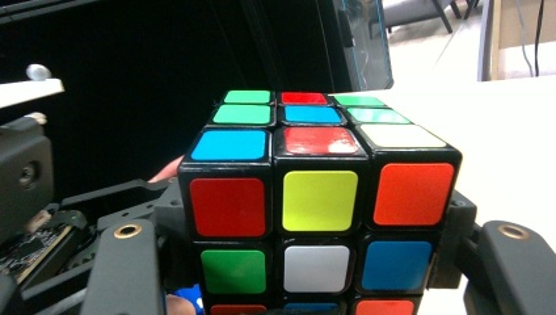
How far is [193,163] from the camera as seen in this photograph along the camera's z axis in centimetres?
6.2

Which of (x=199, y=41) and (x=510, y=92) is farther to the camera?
(x=199, y=41)

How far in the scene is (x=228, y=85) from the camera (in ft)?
4.554

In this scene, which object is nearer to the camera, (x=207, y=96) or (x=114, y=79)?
(x=114, y=79)

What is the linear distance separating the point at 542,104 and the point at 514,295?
0.414 metres

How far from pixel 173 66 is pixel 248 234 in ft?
4.055

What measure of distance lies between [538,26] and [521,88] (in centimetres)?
114.7

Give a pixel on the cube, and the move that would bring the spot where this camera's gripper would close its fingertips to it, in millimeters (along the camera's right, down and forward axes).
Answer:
(317, 197), offset (1, 3, -47)

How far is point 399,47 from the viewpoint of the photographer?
289.2 cm

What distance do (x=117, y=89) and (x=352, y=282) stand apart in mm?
1133

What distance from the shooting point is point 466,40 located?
2436 mm

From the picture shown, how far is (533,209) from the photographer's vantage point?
23.3cm

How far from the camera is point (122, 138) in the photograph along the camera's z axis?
40.61 inches

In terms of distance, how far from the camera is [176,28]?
116.0 cm

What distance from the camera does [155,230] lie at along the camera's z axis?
0.236 feet

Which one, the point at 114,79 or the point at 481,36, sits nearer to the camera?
the point at 114,79

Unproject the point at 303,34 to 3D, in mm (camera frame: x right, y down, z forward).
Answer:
(129, -593, 1378)

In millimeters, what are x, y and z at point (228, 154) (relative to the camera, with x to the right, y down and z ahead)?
(-11, -1, 65)
